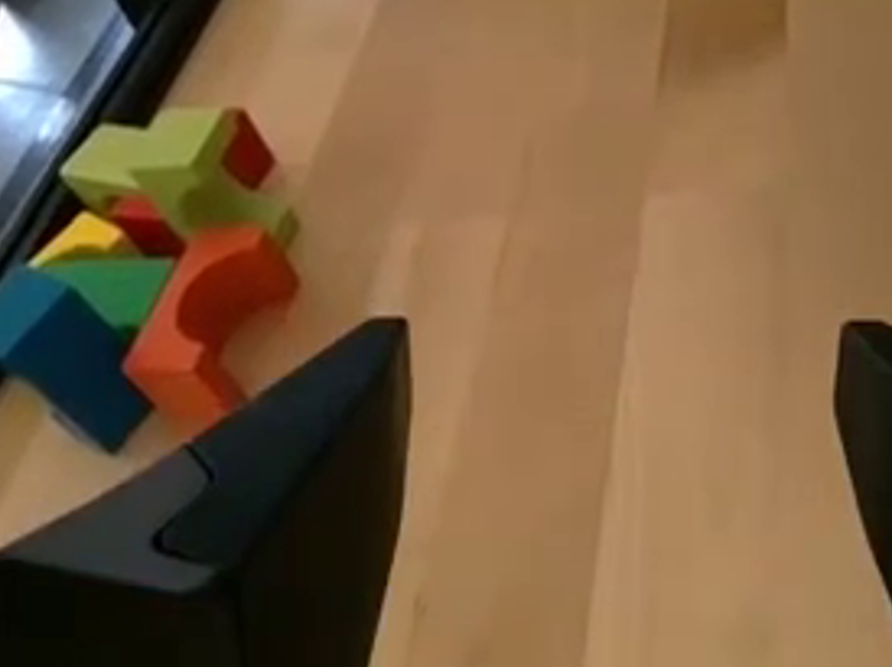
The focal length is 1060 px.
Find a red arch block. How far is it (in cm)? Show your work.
Position in the image: (236, 278)
Opposite edges: (166, 411), (265, 231)
Span in pixels = √((265 - 166)² + (411 - 231)²) = 205 px
Actual span ≈ 6.8 cm
Depth = focal length × actual span / span in pixels = 1060 × 6.8 / 205 = 35.2 cm
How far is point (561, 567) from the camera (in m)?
0.278
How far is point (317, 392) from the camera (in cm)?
8.6
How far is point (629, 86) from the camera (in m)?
0.404
